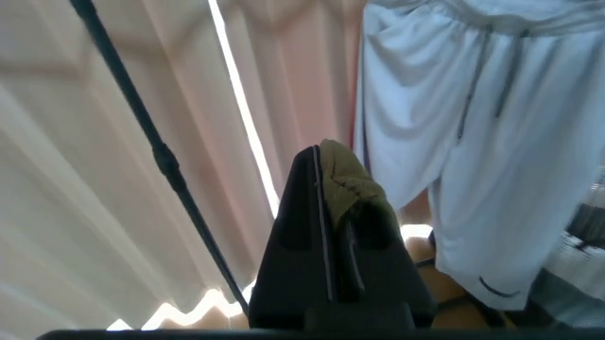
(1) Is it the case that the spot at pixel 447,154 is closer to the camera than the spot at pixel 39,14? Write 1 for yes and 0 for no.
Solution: 0
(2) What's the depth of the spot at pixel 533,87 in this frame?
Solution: 42.2 centimeters
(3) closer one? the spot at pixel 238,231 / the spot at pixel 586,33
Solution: the spot at pixel 586,33
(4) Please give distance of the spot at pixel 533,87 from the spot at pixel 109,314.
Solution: 129.3 centimeters
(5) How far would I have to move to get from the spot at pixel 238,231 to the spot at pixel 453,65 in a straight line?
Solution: 69.7 centimeters
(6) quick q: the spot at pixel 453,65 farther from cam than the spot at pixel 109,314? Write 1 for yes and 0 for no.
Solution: 0
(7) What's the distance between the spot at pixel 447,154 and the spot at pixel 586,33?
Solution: 26.1 centimeters
